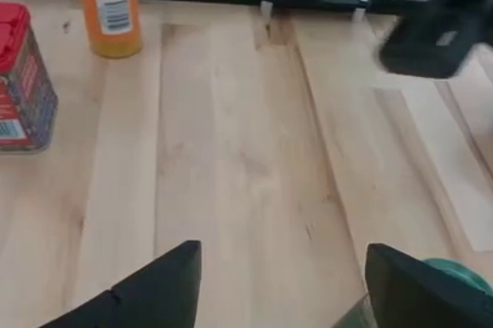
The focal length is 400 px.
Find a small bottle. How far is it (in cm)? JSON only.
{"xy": [112, 37], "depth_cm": 34.7}
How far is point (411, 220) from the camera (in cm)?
30.5
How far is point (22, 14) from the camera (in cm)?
26.0
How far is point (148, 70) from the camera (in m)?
0.362
